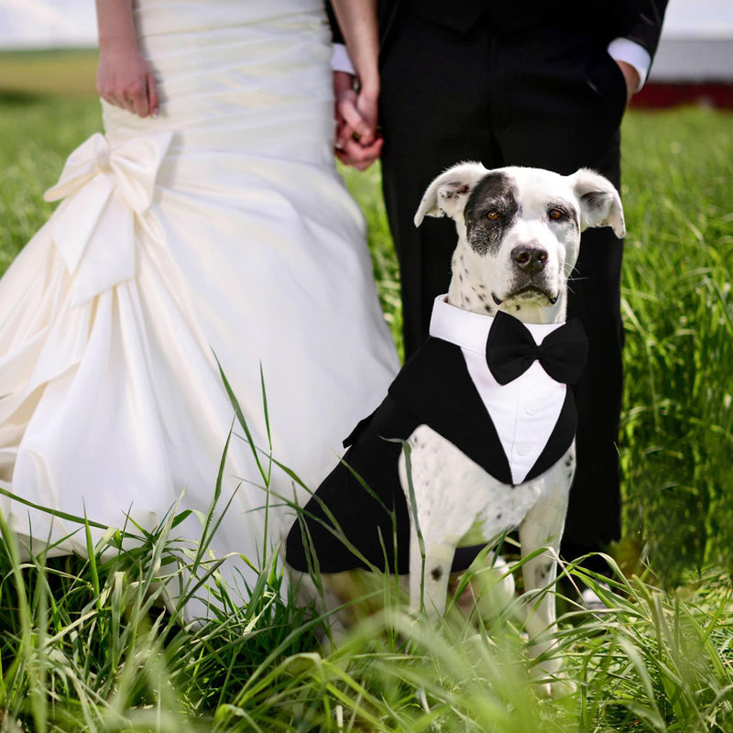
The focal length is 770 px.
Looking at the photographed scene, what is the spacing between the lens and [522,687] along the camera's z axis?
4.59 feet

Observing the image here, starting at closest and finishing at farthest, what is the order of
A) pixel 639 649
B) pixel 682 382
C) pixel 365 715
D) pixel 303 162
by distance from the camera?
pixel 365 715
pixel 639 649
pixel 303 162
pixel 682 382

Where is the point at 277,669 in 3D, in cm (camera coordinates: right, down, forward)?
(-16, 55, 138)

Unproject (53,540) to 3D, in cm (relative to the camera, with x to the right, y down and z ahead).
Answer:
(-81, 45, 197)

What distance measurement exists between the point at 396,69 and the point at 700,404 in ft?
5.34

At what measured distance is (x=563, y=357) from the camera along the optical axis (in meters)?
1.68

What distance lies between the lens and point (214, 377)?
2227 mm

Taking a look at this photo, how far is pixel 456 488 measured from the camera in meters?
1.68

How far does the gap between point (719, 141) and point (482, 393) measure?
31.3 feet

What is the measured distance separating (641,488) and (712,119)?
629 inches

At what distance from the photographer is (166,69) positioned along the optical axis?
7.46ft

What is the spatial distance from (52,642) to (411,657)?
27.5 inches

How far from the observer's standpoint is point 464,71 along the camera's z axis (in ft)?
7.32

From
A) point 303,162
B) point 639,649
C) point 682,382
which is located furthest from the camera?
point 682,382

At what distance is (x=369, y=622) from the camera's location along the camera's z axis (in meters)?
1.51

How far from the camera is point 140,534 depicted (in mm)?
1996

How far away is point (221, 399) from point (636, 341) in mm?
1699

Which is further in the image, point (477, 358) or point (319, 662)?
point (477, 358)

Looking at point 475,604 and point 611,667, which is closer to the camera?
point 475,604

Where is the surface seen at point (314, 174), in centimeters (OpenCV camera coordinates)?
(-16, -60, 241)

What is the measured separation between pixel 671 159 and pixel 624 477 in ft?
17.0

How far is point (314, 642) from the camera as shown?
1.91m

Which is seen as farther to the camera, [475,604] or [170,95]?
[170,95]
